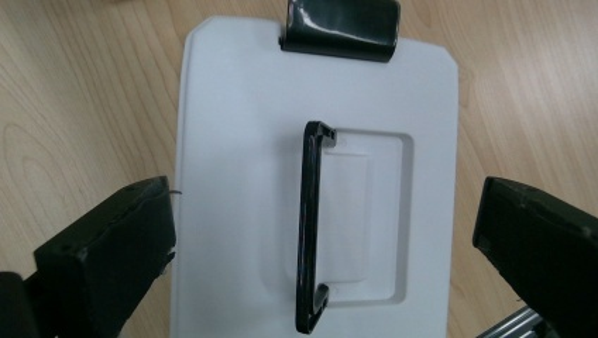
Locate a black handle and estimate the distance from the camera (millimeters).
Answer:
(308, 227), 145 millimeters

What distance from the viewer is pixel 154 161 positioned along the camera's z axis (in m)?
0.19

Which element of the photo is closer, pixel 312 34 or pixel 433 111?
pixel 312 34

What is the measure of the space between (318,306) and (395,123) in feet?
0.39

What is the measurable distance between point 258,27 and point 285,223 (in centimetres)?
11.6

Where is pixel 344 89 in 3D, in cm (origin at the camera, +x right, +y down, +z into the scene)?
(2.8, -4.8, 18.7)

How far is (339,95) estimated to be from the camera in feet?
0.61

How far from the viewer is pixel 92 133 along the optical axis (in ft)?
0.61

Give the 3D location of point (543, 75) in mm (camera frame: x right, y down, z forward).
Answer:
(199, -76, 247)

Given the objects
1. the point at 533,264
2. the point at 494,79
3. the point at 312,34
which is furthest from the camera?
the point at 494,79

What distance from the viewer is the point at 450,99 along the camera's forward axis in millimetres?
201

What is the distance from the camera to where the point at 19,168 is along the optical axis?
0.589 feet

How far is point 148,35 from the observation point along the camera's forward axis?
0.628ft

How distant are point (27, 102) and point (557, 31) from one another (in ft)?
1.26

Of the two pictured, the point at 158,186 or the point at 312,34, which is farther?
the point at 312,34

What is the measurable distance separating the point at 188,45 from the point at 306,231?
12.4cm

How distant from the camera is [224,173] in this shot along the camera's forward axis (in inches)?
6.95

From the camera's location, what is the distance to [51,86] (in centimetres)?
18.2
